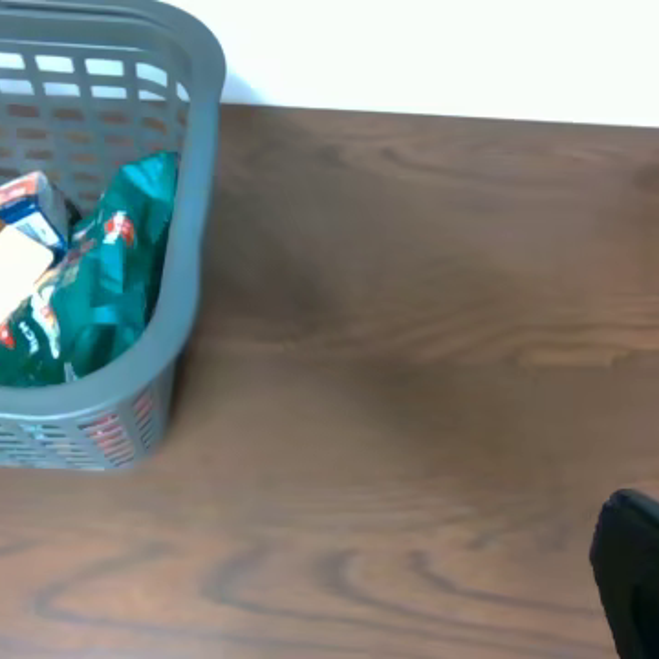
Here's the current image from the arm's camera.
Q: How far to the side of the end effector does the green bag at [79, 323] lie (metres)?
A: 0.130 left
Q: Looking down the gripper's axis, how far ahead of the tips is the green bag at [79, 323] (metres)? Number only.
A: 0.281
